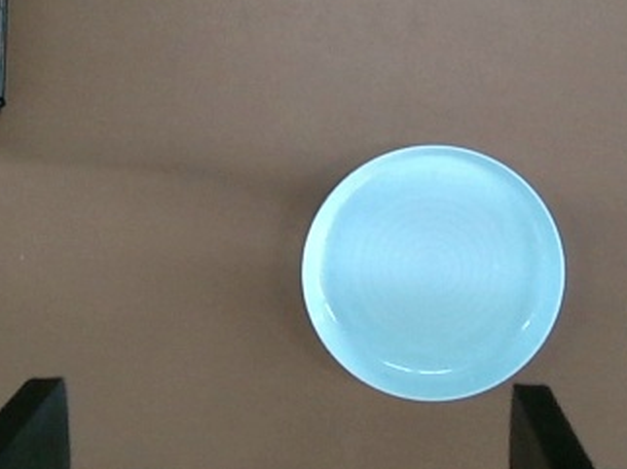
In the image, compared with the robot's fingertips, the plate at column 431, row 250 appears higher.
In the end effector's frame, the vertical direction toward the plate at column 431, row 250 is down.
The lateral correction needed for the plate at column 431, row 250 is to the right.
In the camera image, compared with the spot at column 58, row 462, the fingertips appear higher.
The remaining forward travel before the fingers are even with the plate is 376mm.
